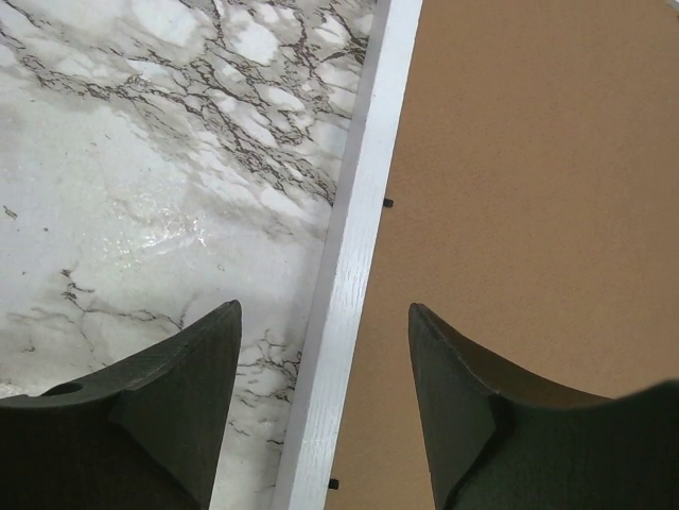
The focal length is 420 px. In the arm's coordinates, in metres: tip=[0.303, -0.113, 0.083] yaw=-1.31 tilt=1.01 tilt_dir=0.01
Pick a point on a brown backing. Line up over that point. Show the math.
Brown backing: pixel (532, 225)
Where the gripper would land: (279, 307)
Error right in the picture ≈ 0.150 m
Error up in the picture ≈ 0.049 m
Picture right, in the arm's axes = (cos(yaw), sin(yaw)) = (cos(-1.31), sin(-1.31)) = (0.258, -0.966)
Picture up, in the arm's axes = (-sin(yaw), cos(yaw)) = (0.966, 0.258)
Move = error right · picture right + error up · picture up = 0.150 · (0.258, -0.966) + 0.049 · (0.966, 0.258) = (0.086, -0.132) m
New position = tip + move = (0.303, -0.113) + (0.086, -0.132) = (0.389, -0.245) m
Distance to move = √(0.086² + (-0.132)²) = 0.158 m
Lined up before moving (within 0.02 m)? 0.158 ≥ 0.02, so no
